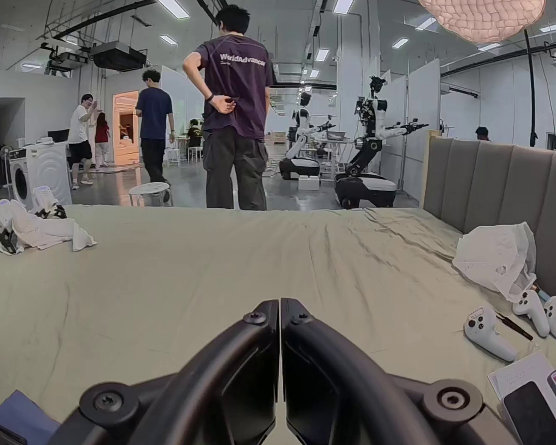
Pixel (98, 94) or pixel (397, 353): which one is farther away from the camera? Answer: Pixel (98, 94)
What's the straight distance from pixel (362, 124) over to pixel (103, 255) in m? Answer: 2.810 m
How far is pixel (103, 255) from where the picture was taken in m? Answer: 0.610 m
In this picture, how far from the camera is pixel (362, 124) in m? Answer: 2.605 m
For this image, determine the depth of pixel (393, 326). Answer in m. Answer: 0.401 m
